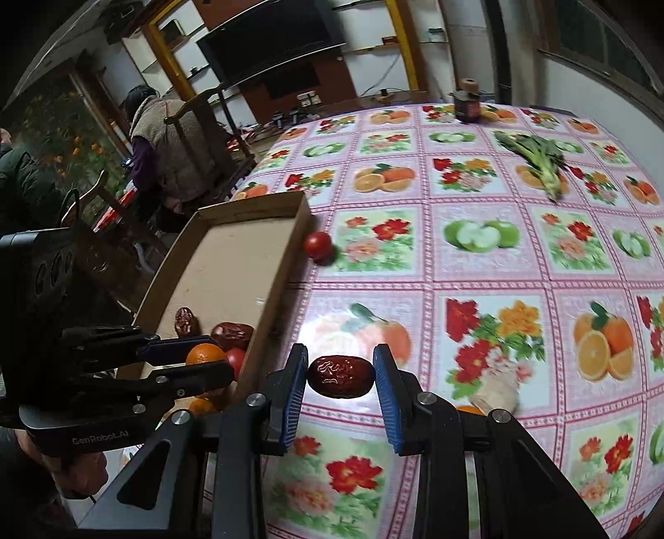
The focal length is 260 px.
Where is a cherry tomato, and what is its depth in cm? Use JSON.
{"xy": [319, 248], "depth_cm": 27.1}
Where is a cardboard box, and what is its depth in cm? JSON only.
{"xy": [227, 266], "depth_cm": 32.1}
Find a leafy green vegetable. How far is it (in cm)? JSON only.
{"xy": [535, 152], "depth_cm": 25.3}
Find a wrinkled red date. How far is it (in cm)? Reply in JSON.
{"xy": [335, 377], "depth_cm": 11.2}
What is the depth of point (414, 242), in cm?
26.2
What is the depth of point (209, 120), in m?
0.962
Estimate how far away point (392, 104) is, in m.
1.626
